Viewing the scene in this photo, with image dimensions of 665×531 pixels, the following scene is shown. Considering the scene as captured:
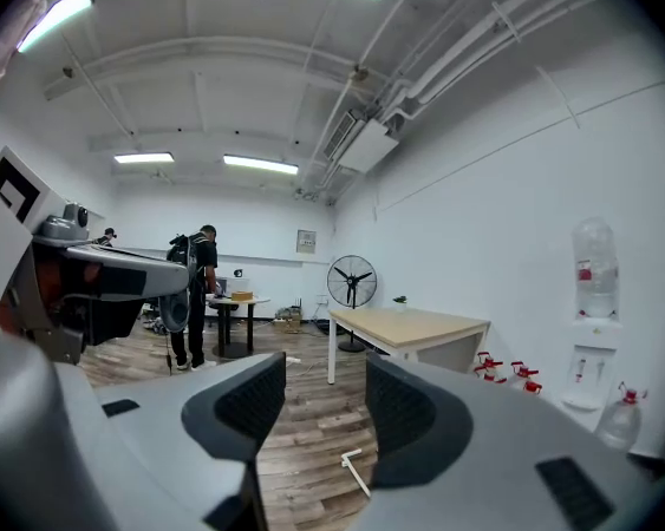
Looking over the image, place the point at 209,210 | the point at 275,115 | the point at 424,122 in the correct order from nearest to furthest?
the point at 424,122 < the point at 275,115 < the point at 209,210

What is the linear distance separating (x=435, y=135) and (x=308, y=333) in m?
3.589

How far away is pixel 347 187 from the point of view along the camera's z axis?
3609 mm

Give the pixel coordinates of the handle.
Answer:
(354, 470)

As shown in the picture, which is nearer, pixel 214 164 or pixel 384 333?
pixel 384 333

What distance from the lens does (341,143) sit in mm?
2134

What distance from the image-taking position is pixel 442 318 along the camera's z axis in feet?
4.361

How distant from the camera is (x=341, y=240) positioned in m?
3.808

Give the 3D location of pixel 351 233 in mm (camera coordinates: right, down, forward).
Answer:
(370, -634, 3447)

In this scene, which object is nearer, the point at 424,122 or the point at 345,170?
the point at 424,122

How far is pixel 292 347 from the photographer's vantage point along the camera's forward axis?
2442 mm

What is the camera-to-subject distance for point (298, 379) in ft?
5.214

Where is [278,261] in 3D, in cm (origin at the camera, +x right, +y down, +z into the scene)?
(-119.9, -9.1, 384.5)

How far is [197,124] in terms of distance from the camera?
78.02 inches

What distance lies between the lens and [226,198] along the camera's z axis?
11.331 ft

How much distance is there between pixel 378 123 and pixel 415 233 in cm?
133.6

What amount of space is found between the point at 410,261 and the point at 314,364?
5.445 ft

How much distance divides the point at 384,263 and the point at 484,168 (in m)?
1.630
